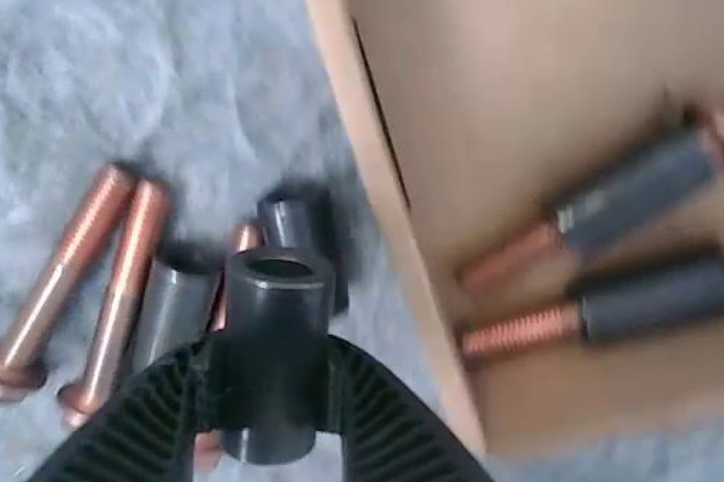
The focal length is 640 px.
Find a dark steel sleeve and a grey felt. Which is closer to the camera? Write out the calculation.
Dark steel sleeve: pixel (271, 348), depth ~ 11.2 cm
Grey felt: pixel (36, 44), depth ~ 15.3 cm
Depths: 11.2 < 15.3
Closer: dark steel sleeve
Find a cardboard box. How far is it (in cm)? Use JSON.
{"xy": [490, 87], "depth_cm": 15.4}
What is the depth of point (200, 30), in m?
0.150
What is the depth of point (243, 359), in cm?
11.5
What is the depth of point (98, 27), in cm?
15.1
